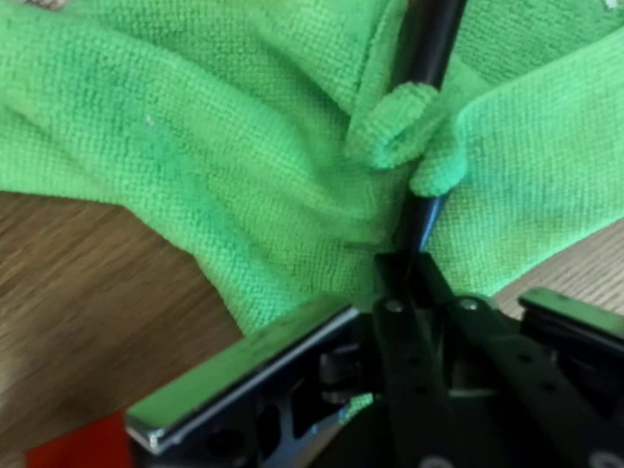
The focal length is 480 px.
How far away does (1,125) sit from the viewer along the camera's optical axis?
16.7 cm

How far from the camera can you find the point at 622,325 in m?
0.112

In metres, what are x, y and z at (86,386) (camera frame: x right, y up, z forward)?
(-0.095, -0.065, 0.206)

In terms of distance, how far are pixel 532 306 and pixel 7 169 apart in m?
0.176

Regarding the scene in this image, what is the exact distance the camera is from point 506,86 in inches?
6.44

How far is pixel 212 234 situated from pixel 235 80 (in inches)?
2.22

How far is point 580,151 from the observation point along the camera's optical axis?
0.553 ft

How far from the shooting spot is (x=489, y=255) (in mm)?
181

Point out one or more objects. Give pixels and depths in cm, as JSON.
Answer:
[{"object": "black rod", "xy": [433, 46], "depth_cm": 14.6}]

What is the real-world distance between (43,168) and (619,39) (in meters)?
0.208

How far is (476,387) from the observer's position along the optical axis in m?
0.103

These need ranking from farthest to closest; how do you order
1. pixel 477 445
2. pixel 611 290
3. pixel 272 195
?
pixel 611 290, pixel 272 195, pixel 477 445

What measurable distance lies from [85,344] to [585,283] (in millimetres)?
214

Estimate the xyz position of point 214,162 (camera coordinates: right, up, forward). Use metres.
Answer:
(-0.035, 0.026, 0.176)

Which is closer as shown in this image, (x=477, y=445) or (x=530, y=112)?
(x=477, y=445)

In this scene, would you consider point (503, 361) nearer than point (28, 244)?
Yes

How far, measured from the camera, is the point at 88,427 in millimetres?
205

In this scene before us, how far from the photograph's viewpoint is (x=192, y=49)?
6.57 inches
